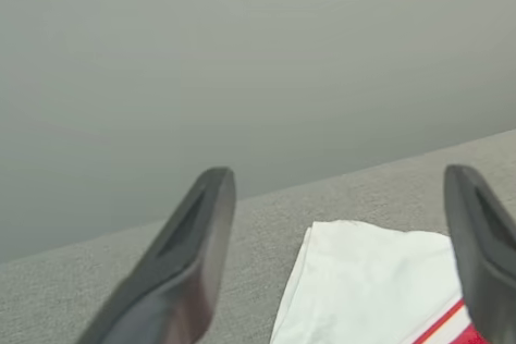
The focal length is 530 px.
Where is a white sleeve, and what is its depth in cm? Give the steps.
Pixel: (376, 283)
Edge pixels: (286, 289), (422, 325)
Size in pixels = sqrt((422 - 286)**2 + (325 - 289)**2) = 141 px
Actual size ~ 7.9 cm
Depth = focal length * actual size / size in pixels = 530 * 7.9 / 141 = 29.7 cm
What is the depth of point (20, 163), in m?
0.535
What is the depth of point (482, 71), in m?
0.670
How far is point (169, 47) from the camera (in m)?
0.523
